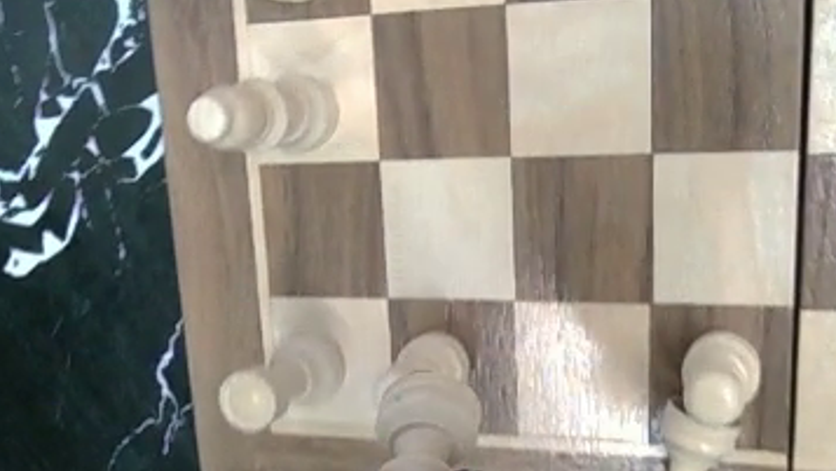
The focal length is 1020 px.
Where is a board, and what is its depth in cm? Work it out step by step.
Location: (542, 205)
Edges: (169, 178), (797, 178)
Apparent span = 797 - 169 = 628 px
True span ≈ 14.1 cm
Distance from the camera = focal length * true span / apparent span = 1020 * 14.1 / 628 = 22.9 cm
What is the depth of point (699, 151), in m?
0.20
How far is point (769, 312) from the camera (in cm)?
20.5
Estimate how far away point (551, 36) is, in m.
0.20
